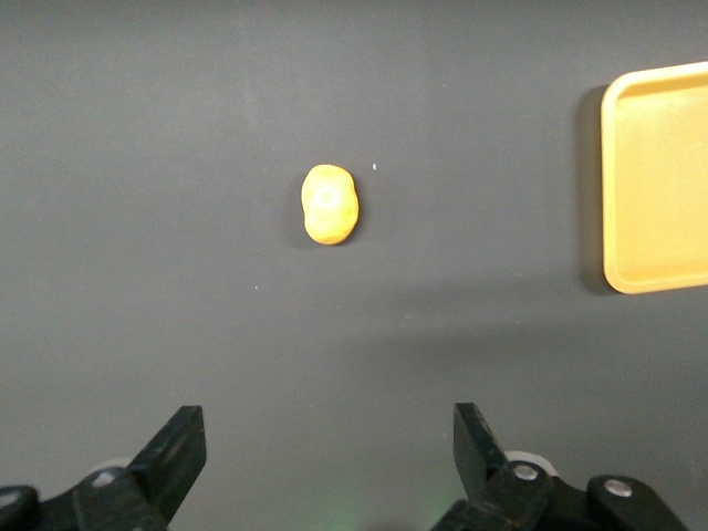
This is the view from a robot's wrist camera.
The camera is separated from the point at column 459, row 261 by 55.6 centimetres.
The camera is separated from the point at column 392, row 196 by 54.0 centimetres.
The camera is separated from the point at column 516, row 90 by 51.2 centimetres.
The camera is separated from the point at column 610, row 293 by 56.4 centimetres.
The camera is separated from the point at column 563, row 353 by 58.1 centimetres.
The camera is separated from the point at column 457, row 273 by 55.9 centimetres.
